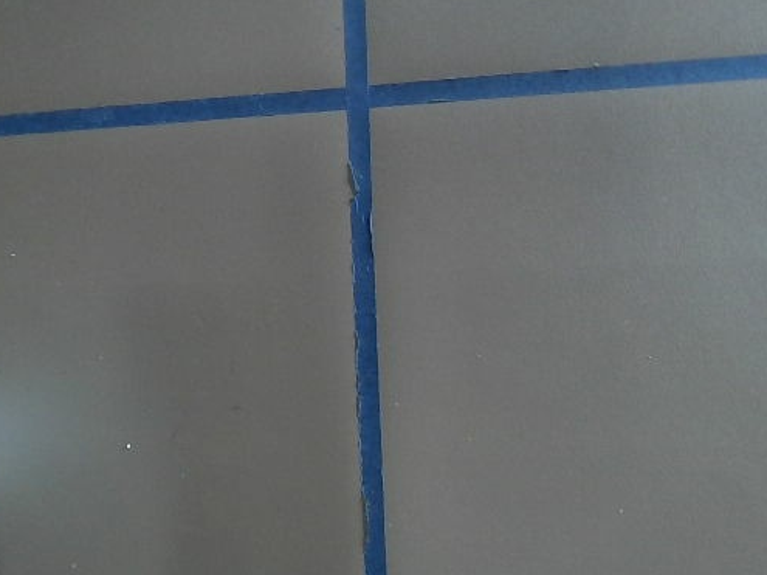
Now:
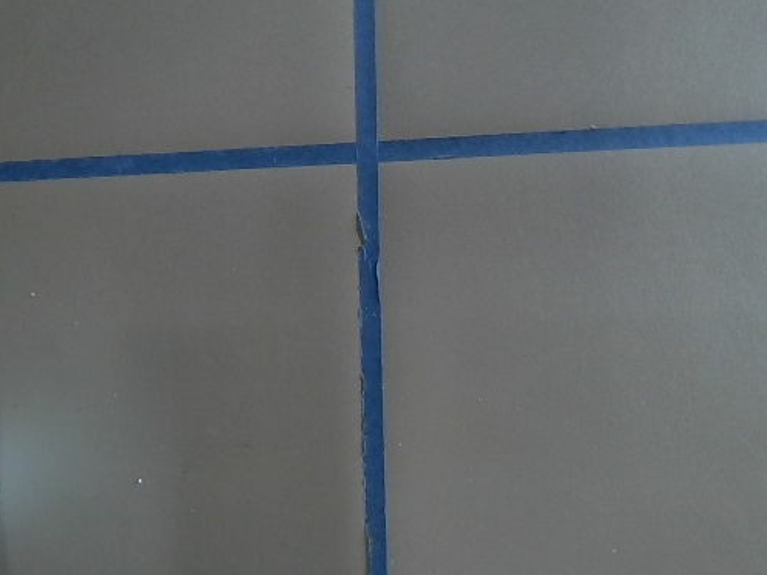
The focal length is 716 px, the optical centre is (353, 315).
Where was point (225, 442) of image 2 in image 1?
[215, 404]
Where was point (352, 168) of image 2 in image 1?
[342, 114]
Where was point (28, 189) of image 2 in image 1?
[5, 145]
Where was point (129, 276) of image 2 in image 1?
[112, 234]
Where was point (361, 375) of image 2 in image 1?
[355, 333]
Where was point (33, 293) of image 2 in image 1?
[13, 253]
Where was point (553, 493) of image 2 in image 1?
[557, 452]
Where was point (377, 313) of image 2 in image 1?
[370, 268]
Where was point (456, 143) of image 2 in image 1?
[451, 85]
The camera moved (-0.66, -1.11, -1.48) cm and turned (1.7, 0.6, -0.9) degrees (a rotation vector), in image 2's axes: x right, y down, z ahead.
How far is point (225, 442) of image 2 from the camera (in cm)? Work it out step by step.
Same point in image 1: (215, 404)
Lens distortion: small
Corrected for the turn = (215, 404) rotated by (-1.7, -0.6, 0.9) degrees = (205, 424)
Shift in x = 205 - 225 = -20 px
Pixels from centre = 205 - 353 = -148 px
Depth = (focal length * move right - pixels from centre * move ahead) / shift = (716 * (-0.66) - (-148) * (-1.48)) / (-20) = (-472.56 - 219.04) / (-20) = -691.6 / (-20) = 34.6 cm
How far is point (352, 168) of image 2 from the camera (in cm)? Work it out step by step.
Same point in image 1: (342, 114)
Lens distortion: small
Corrected for the turn = (342, 114) rotated by (-1.7, -0.6, 0.9) degrees = (338, 136)
Shift in y = 136 - 168 = -32 px
Pixels from centre = 136 - 315 = -179 px
Depth = (focal length * move down - pixels from centre * move ahead) / shift = (716 * (-1.11) - (-179) * (-1.48)) / (-32) = (-794.76 - 264.92) / (-32) = -1059.68 / (-32) = 33.1 cm
